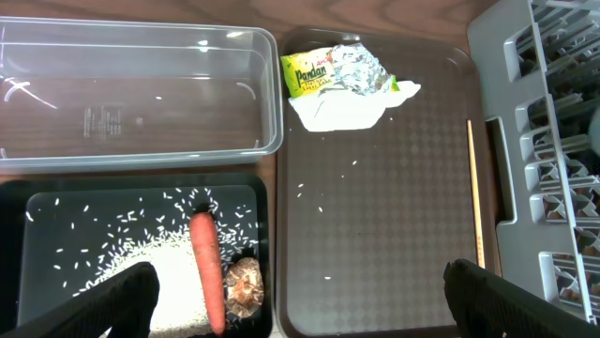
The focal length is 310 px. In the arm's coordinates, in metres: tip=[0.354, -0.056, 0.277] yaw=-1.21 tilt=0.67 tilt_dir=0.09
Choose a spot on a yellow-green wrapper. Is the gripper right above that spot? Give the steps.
Yellow-green wrapper: at (309, 73)
Going straight down, the gripper lands at: (252, 240)
Error right in the picture: about 0.066 m
Error up in the picture: about 0.215 m
Picture right, in the arm's axes = (cos(yaw), sin(yaw)) = (cos(-1.21), sin(-1.21)) = (0.353, -0.936)
Picture up, in the arm's axes = (-sin(yaw), cos(yaw)) = (0.936, 0.353)
Move = error right * picture right + error up * picture up = 0.066 * (0.353, -0.936) + 0.215 * (0.936, 0.353) = (0.225, 0.014) m
Target = tip + move = (0.354, -0.056) + (0.225, 0.014) = (0.579, -0.042) m
Length of the move = sqrt(0.225^2 + 0.014^2) = 0.225 m
Lined up (within 0.02 m)? 0.225 >= 0.02, so no
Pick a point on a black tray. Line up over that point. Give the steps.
Black tray: at (56, 221)
Going straight down, the gripper lands at: (252, 240)
Error right in the picture: about -0.213 m
Error up in the picture: about 0.020 m
Picture right, in the arm's axes = (cos(yaw), sin(yaw)) = (cos(-1.21), sin(-1.21)) = (0.353, -0.936)
Picture up, in the arm's axes = (-sin(yaw), cos(yaw)) = (0.936, 0.353)
Move = error right * picture right + error up * picture up = -0.213 * (0.353, -0.936) + 0.020 * (0.936, 0.353) = (-0.056, 0.206) m
Target = tip + move = (0.354, -0.056) + (-0.056, 0.206) = (0.298, 0.150) m
Length of the move = sqrt((-0.056)^2 + 0.206^2) = 0.213 m
Lined up before the move (within 0.02 m)? 0.213 >= 0.02, so no
